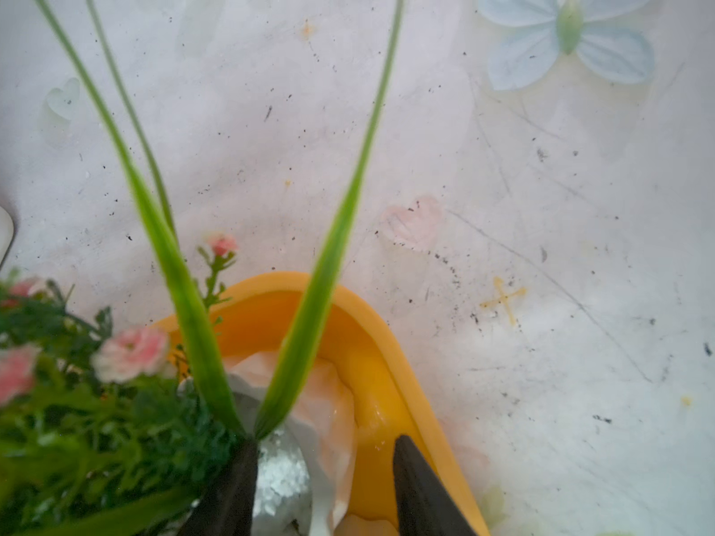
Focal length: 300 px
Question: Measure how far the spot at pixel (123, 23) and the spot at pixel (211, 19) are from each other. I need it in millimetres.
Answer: roughly 83 millimetres

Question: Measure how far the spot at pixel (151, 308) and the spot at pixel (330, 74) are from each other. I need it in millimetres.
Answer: roughly 197 millimetres

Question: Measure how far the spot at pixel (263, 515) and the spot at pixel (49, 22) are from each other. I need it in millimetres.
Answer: roughly 393 millimetres

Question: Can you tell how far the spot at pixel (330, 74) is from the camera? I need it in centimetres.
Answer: roughly 20.8 centimetres

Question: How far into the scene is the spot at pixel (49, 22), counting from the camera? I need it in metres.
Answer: roughly 0.238 metres

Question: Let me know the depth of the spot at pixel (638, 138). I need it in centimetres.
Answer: roughly 18.8 centimetres

